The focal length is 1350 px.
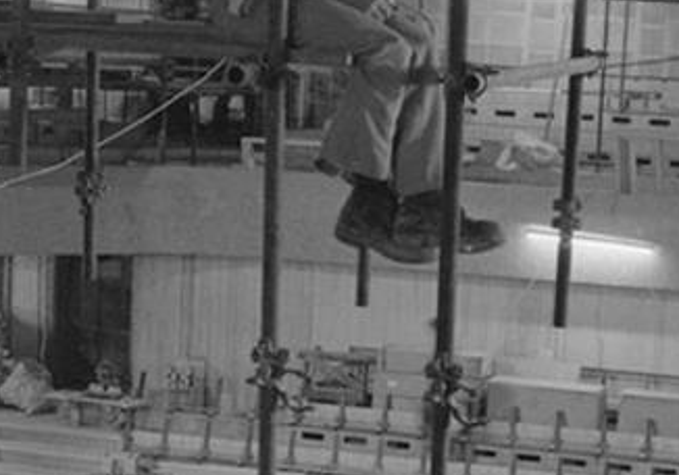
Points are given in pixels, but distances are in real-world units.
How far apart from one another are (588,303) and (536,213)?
117 cm

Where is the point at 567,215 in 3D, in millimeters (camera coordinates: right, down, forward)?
(576, -56, 3419)

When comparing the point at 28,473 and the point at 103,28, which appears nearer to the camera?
the point at 103,28

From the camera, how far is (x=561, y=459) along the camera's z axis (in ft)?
32.7

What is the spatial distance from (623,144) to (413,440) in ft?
12.1

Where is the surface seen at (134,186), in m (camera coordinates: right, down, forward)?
(-1.86, -0.47, 12.29)

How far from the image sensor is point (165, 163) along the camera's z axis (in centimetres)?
1246

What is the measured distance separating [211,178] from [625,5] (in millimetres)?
6761

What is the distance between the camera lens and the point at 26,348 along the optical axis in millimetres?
14406

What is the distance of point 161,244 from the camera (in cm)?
1247

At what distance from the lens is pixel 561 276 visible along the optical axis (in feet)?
11.6

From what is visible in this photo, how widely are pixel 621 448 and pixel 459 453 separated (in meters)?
1.19

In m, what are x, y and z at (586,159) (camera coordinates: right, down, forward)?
(2.46, -0.78, 13.46)

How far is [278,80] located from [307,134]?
1085cm

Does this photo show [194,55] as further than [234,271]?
No

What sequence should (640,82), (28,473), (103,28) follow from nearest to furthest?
(103,28), (28,473), (640,82)

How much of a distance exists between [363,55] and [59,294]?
11.2m

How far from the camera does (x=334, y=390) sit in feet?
37.4

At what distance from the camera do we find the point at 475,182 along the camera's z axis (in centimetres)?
1221

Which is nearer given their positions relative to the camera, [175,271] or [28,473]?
[28,473]

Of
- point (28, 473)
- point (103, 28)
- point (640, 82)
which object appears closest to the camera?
point (103, 28)

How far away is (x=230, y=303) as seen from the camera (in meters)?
12.8

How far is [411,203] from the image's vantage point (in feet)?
11.8
